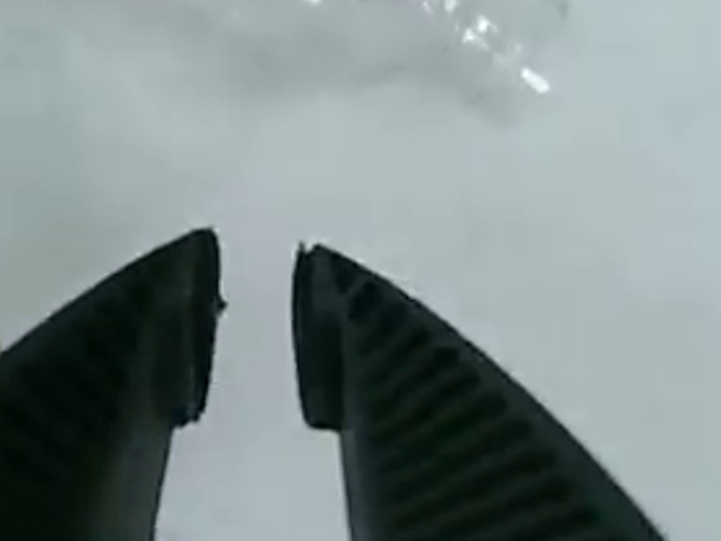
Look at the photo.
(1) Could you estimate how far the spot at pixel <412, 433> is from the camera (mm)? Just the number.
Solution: 107
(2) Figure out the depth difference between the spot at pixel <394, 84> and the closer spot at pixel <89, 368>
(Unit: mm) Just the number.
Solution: 74
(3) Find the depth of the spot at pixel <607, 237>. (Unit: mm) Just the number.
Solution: 198
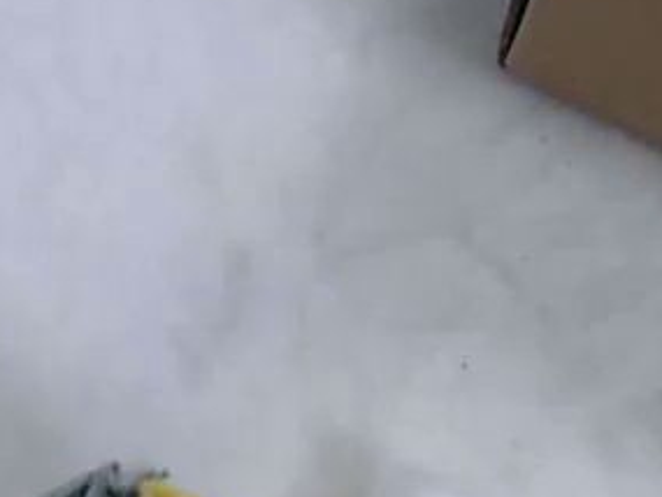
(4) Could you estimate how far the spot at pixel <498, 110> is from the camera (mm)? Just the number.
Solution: 185
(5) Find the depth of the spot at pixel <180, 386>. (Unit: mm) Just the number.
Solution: 172
